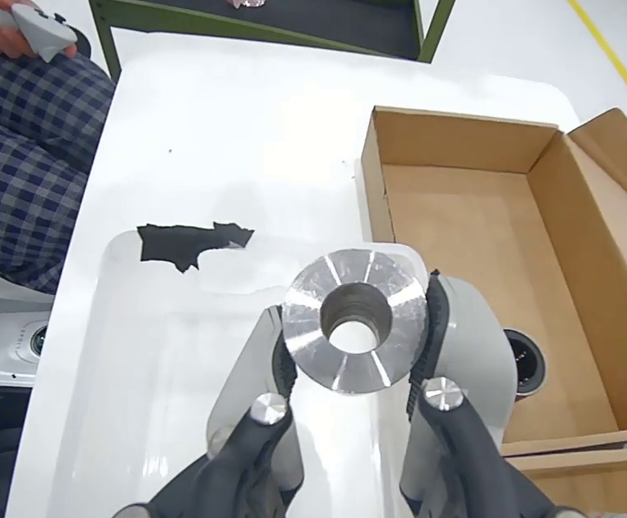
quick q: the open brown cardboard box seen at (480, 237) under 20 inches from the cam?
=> yes
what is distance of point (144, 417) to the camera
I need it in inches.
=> about 11.0 inches
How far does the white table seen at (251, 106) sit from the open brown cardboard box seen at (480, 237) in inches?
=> about 11.6 inches
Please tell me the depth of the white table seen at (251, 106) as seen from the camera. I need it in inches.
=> about 18.7 inches
